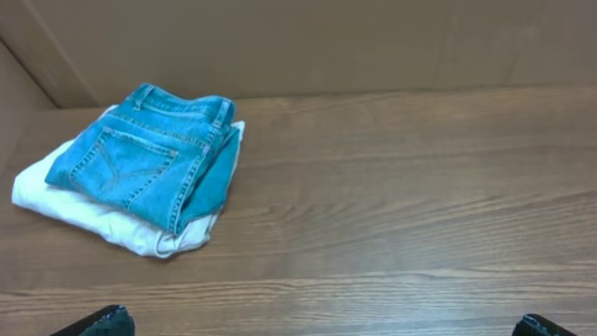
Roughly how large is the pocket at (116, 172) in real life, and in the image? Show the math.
True size ≈ 11.5 cm
Opposite edges: (96, 199), (143, 139)
Apparent size = √((143 − 96)² + (199 − 139)²) = 76 px
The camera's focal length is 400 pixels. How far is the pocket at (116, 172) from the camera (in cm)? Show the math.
Distance from the camera = focal length × true size / apparent size = 400 × 11.5 / 76 = 60.5 cm
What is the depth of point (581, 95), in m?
0.770
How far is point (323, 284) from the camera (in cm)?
56.5
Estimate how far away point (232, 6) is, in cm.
62.7
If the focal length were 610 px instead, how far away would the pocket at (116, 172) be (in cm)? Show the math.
Distance from the camera = focal length × true size / apparent size = 610 × 11.5 / 76 = 92.3 cm
